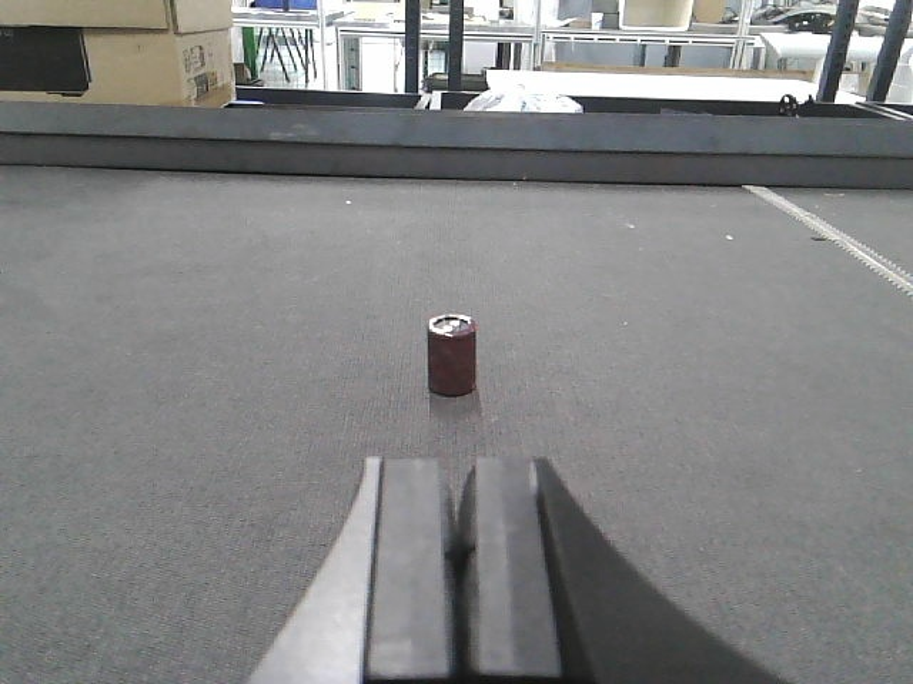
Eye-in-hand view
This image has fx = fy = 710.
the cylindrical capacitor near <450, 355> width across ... 2.9 centimetres
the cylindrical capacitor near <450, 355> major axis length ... 5.1 centimetres
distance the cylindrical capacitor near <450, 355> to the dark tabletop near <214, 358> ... 16.1 centimetres
